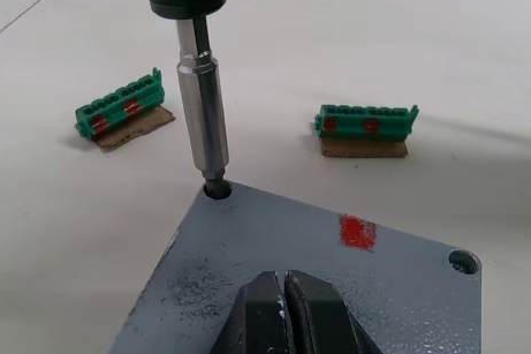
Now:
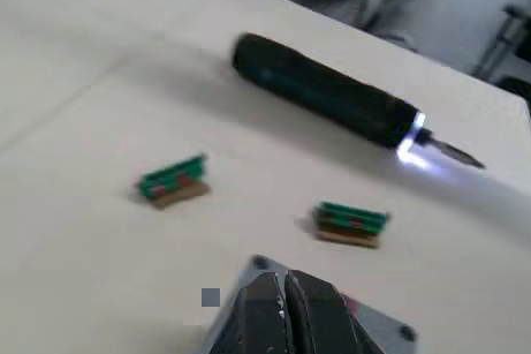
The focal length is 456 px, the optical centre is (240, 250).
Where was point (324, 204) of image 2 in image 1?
[326, 109]
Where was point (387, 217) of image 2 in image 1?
[416, 111]
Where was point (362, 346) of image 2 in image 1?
on the gripper
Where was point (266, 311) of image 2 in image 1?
on the gripper
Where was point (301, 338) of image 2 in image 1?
on the gripper
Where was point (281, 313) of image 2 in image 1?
on the gripper
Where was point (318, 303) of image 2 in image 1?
on the gripper
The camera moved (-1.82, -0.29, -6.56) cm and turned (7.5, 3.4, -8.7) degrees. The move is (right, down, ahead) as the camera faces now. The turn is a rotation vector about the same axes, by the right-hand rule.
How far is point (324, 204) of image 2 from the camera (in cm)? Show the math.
In image 1: (326, 109)
Lens distortion: small
With the camera's turn undone = (326, 109) rotated by (-7.5, -3.4, 8.7) degrees = (311, 185)
Disparity in y = 185 − 204 = -19 px
Pixels from centre = 185 − 250 = -65 px
Depth = (focal length × move down − pixels from centre × move ahead) ÷ disparity = (456 × (-0.29) − (-65) × (-6.56)) ÷ (-19) = (-132.24 − 426.4) ÷ (-19) = -558.64 ÷ (-19) = 29.4 cm
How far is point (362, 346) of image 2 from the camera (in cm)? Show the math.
In image 1: it moves with the camera, so can't triangulate
Estimated depth ≈ 6.9 cm
